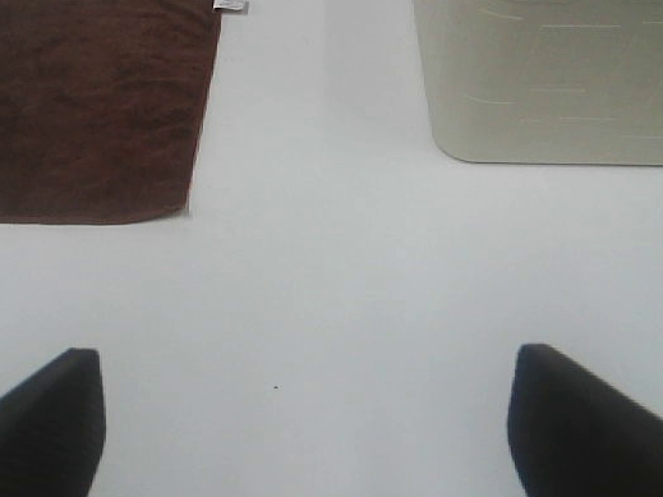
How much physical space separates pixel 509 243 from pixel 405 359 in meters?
0.119

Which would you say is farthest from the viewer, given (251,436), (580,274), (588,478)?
(580,274)

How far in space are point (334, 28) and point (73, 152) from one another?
262 mm

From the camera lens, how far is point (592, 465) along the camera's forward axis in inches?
3.72

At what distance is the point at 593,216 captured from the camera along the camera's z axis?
1.532 ft

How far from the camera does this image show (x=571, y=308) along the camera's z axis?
42.0 cm

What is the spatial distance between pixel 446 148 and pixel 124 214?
0.245m

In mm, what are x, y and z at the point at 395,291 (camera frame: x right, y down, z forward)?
(42, 28, 422)

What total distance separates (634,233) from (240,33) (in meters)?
0.368

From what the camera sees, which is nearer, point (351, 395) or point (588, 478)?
point (588, 478)

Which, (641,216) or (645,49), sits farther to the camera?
(641,216)

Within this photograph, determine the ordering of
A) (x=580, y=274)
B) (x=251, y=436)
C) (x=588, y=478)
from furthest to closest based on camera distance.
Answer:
(x=580, y=274), (x=251, y=436), (x=588, y=478)

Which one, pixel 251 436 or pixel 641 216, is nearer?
pixel 251 436

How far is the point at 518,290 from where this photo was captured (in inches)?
16.83

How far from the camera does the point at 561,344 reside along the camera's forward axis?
1.330ft

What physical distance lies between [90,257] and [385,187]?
21.5 cm

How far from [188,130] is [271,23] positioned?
15.8 cm

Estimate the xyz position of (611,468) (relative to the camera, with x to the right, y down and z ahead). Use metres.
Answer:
(0.037, 0.029, 0.089)

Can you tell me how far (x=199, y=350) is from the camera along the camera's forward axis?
0.392 metres

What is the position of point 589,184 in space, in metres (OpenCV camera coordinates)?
(0.191, -0.048, 0.485)

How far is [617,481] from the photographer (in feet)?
0.288

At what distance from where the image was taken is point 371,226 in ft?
1.490

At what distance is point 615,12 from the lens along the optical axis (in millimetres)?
381
